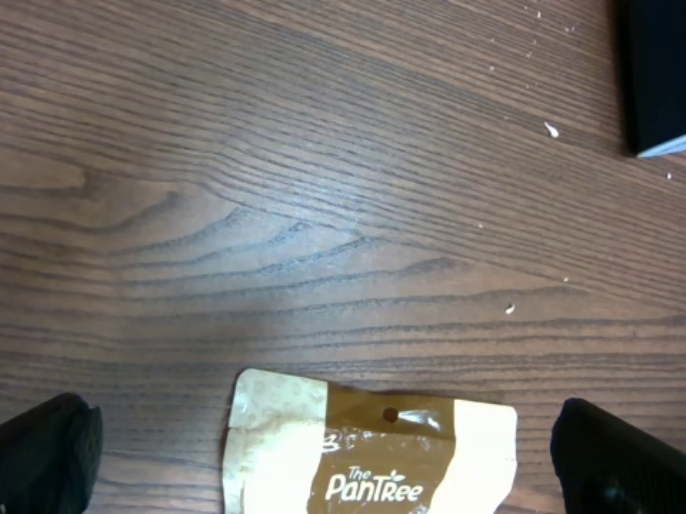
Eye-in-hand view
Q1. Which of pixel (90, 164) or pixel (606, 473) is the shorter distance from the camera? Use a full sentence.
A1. In the comparison between pixel (90, 164) and pixel (606, 473), the closer to the camera is pixel (606, 473).

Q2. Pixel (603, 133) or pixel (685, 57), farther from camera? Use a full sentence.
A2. Measured from the camera, the farther of pixel (603, 133) and pixel (685, 57) is pixel (603, 133).

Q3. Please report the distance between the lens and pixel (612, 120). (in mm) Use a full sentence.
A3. Looking through the camera, pixel (612, 120) is about 290 mm away.

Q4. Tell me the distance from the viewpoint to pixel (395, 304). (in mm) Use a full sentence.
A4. The distance from the camera to pixel (395, 304) is 245 mm.

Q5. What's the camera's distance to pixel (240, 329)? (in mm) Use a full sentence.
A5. Seen from the camera, pixel (240, 329) lies at a depth of 218 mm.

